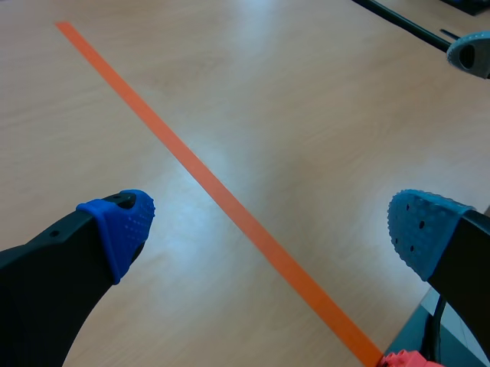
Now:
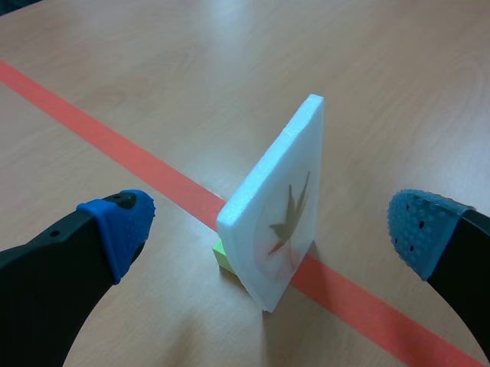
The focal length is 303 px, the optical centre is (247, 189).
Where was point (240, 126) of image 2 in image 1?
[219, 118]
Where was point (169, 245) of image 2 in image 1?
[161, 170]
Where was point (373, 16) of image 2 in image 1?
[327, 72]
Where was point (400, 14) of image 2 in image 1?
[345, 76]
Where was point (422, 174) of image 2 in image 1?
[306, 172]
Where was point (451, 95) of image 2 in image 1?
[345, 136]
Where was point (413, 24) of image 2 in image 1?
[348, 86]
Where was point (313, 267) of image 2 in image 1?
[231, 199]
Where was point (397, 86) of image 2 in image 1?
[319, 121]
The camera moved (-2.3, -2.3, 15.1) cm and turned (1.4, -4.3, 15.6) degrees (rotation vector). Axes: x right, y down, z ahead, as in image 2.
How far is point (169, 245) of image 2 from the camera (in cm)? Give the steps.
Match in image 1: (161, 170)
Lens distortion: small
With the camera's turn undone = (161, 170) rotated by (-1.4, 4.3, -15.6) degrees = (184, 198)
Disparity in y = 198 - 245 = -47 px
Pixels from centre = 198 - 189 = 9 px
Depth = (focal length × move down - pixels from centre × move ahead) / disparity = (303 × (-2.3) - 9 × 15.1) / (-47) = (-696.9 - 135.9) / (-47) = -832.8 / (-47) = 17.7 cm
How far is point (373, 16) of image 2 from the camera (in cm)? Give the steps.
Match in image 1: (327, 72)
Lens distortion: small
With the camera's turn undone = (327, 72) rotated by (-1.4, 4.3, -15.6) degrees = (317, 58)
Disparity in x = 317 - 373 = -56 px
Pixels from centre = 317 - 247 = 70 px
Depth = (focal length × move right - pixels from centre × move ahead) / disparity = (303 × (-2.3) - 70 × 15.1) / (-56) = (-696.9 - 1057) / (-56) = -1753.9 / (-56) = 31.3 cm
